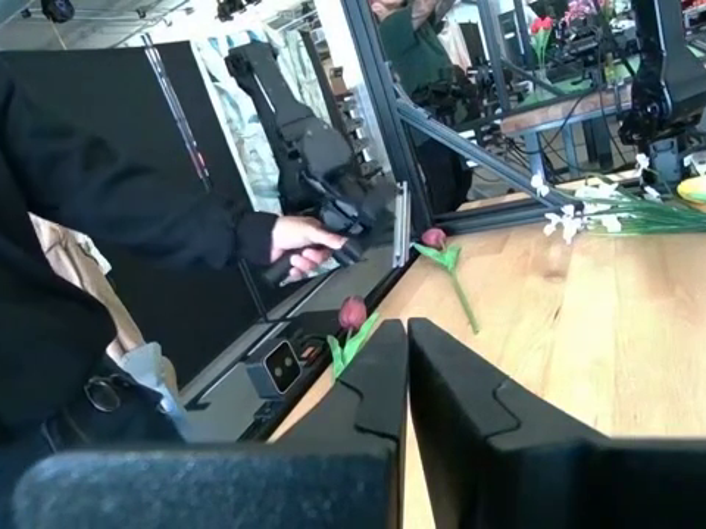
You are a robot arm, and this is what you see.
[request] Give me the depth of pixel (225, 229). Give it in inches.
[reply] It's about 22.1 inches away.
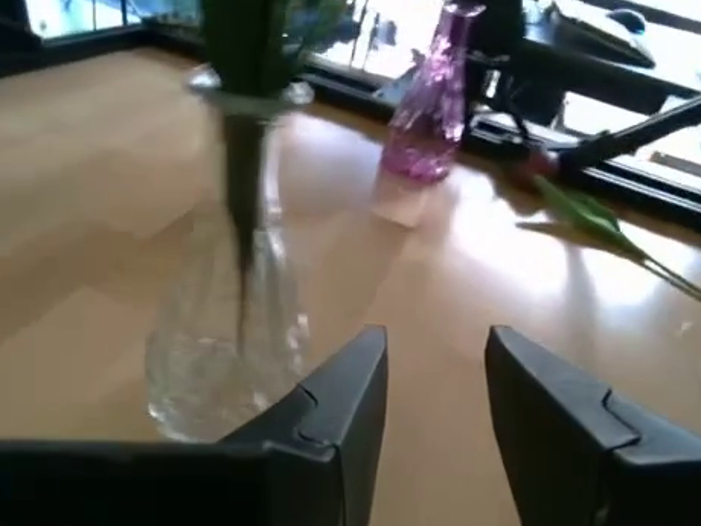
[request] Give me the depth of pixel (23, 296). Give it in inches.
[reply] It's about 10.1 inches away.
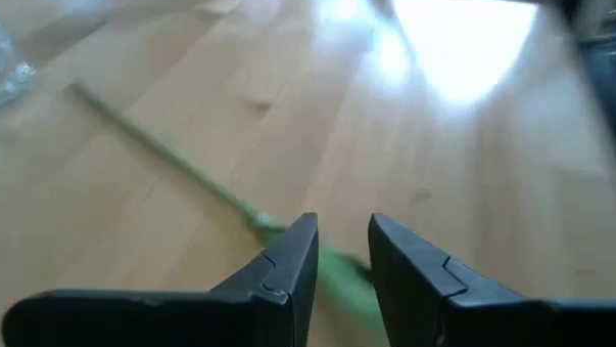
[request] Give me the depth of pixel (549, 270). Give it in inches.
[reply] It's about 6.7 inches away.
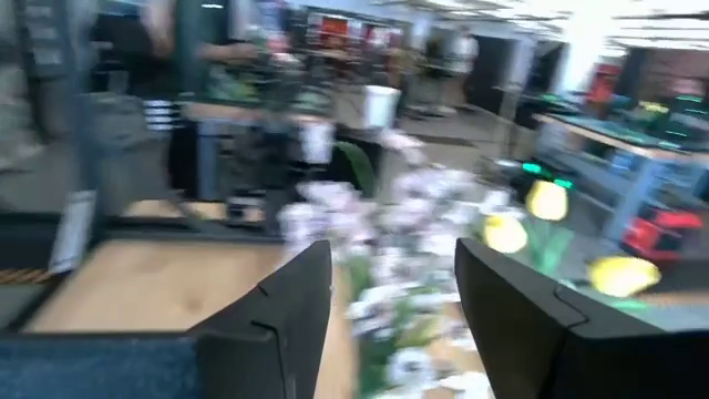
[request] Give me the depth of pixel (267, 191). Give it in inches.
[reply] It's about 19.7 inches away.
